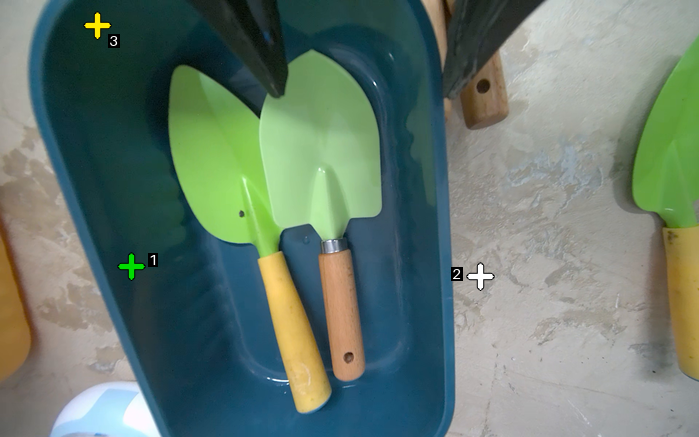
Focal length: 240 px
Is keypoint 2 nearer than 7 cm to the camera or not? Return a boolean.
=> false
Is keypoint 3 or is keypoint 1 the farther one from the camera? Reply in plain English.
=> My answer is keypoint 1.
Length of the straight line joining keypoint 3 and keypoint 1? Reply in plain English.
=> 10.0 cm or so.
